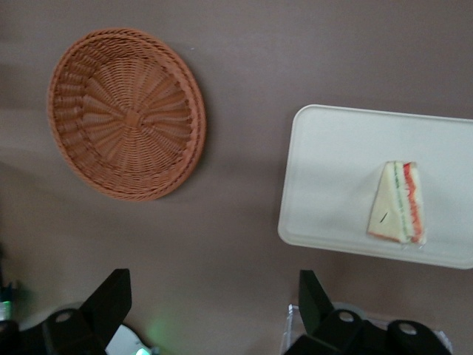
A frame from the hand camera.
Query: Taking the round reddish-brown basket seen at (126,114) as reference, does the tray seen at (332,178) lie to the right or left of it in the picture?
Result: right
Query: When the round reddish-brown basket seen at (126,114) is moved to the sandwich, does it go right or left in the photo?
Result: right
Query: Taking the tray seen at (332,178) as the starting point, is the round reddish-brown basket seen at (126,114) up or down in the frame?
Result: up
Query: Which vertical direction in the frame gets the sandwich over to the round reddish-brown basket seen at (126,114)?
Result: up
